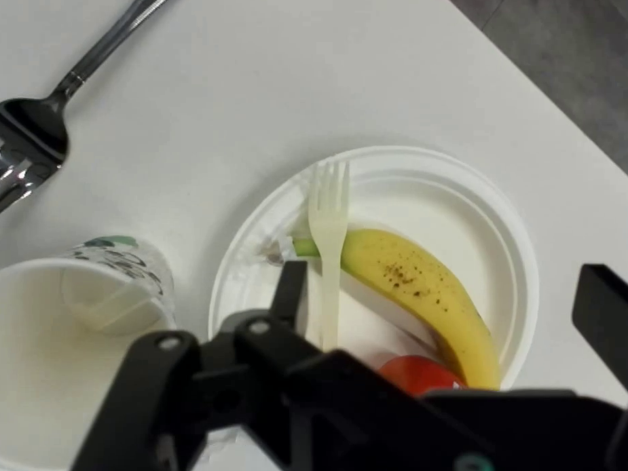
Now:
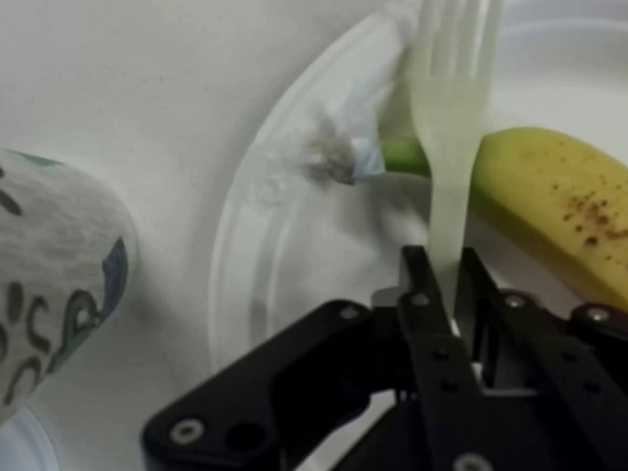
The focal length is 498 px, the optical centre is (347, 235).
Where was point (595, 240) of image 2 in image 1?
[397, 284]
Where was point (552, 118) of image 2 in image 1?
[379, 220]
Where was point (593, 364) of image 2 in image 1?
on the gripper
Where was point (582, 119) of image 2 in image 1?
[394, 219]
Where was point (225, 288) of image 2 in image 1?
[216, 322]
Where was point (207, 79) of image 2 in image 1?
[197, 209]
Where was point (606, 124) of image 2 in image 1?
[406, 221]
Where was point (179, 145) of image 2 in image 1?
[182, 245]
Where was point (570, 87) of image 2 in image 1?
[387, 205]
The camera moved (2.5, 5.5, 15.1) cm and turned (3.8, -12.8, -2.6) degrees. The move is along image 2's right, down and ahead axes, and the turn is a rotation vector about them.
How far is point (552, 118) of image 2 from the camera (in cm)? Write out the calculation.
Same point in image 1: (379, 220)
Lens distortion: small
Without the rotation = (379, 220) rotated by (-3.8, 12.8, 2.6) degrees = (494, 257)
Disparity in y = 257 - 118 = 139 px
Pixels from centre = 257 - 235 = 22 px
Depth = (focal length * move down - pixels from centre * move ahead) / disparity = (498 * 5.5 - 22 * 15.1) / 139 = (2739 - 332.2) / 139 = 2406.8 / 139 = 17.3 cm
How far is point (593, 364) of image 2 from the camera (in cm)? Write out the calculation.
Same point in image 1: it moves with the camera, so can't triangulate
Depth ~ 9.7 cm
